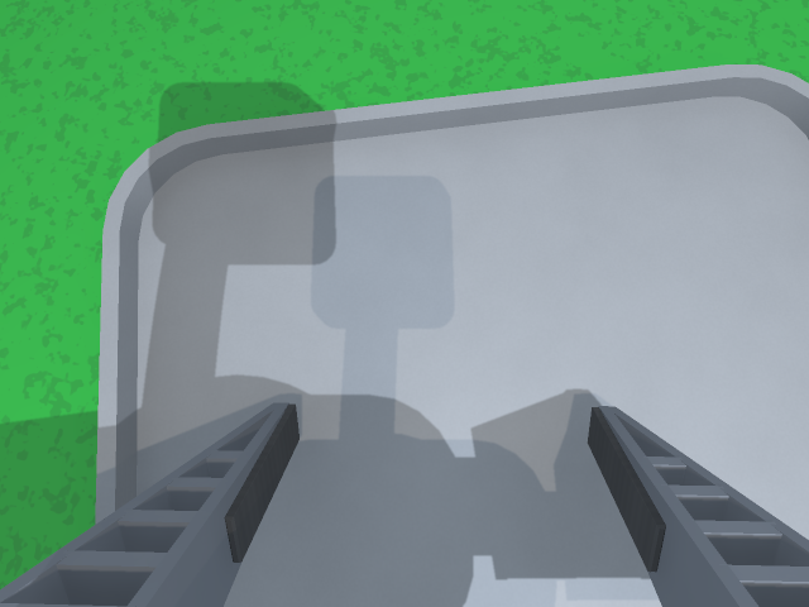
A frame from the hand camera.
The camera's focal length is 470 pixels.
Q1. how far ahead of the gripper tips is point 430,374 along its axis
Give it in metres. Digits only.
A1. 0.013

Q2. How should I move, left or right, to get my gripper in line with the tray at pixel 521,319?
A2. right

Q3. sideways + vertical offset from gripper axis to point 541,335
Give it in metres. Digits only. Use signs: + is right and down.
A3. [0.029, -0.017]

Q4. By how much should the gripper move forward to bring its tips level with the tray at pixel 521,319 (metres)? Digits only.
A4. 0.023

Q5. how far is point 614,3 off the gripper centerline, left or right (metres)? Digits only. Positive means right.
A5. 0.061

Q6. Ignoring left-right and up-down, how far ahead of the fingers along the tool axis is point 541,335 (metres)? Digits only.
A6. 0.021

